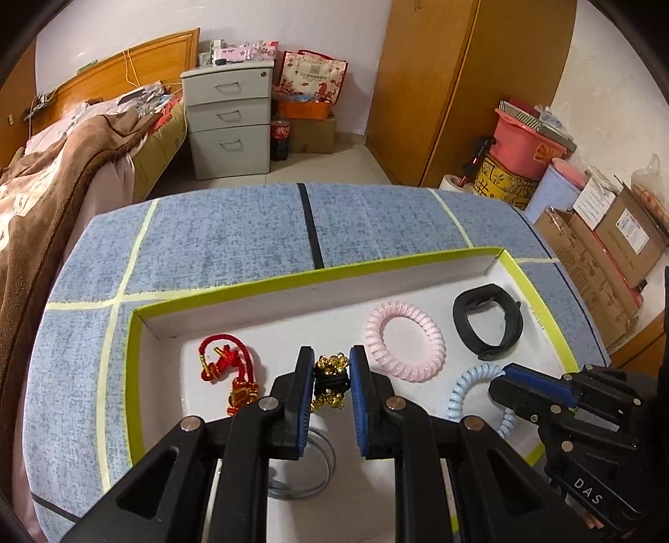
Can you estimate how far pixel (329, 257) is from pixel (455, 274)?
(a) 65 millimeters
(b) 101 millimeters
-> (b) 101 millimeters
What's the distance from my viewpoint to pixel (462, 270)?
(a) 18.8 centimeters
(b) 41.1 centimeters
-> (a) 18.8 centimeters
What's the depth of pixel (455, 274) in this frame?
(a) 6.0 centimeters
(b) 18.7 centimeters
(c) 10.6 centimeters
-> (b) 18.7 centimeters
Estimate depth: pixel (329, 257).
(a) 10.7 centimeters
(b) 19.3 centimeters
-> (b) 19.3 centimeters
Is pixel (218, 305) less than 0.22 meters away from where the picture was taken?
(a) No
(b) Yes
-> (b) Yes
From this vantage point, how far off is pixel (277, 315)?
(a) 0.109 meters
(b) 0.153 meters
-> (b) 0.153 meters
